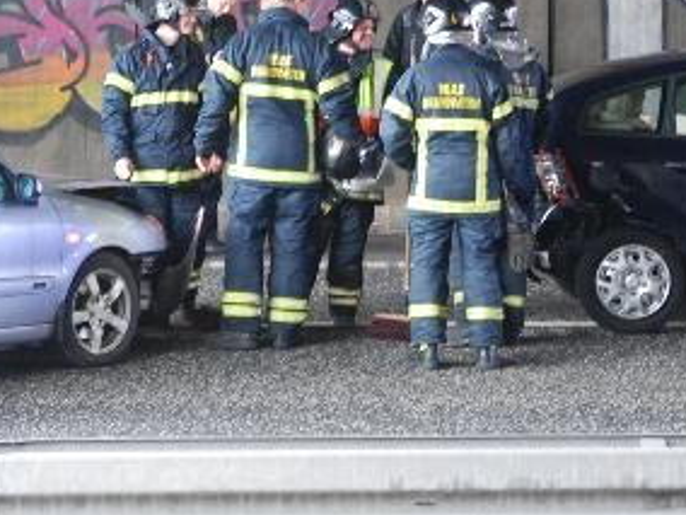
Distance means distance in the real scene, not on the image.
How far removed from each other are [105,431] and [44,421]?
0.37 m

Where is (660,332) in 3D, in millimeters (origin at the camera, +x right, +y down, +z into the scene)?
(1743, 408, 14496)

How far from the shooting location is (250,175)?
1354 centimetres

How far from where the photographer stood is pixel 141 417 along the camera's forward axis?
455 inches

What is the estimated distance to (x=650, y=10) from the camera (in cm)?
2132

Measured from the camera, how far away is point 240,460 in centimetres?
636

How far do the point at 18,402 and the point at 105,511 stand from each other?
568 centimetres

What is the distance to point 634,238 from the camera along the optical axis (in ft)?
46.7

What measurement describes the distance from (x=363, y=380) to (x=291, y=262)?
114 centimetres

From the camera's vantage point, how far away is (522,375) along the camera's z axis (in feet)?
42.5

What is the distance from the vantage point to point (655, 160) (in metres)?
14.1

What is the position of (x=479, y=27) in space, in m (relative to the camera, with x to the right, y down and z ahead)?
(0.71, -1.19, 13.53)

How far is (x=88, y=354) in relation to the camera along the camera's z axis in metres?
12.9

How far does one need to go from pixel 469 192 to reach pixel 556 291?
367 cm

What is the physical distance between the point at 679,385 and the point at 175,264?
2928 mm

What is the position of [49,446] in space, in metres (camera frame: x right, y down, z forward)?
(-0.72, 0.46, 6.41)

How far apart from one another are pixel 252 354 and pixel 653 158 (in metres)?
2.43

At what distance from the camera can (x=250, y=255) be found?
13.7 m
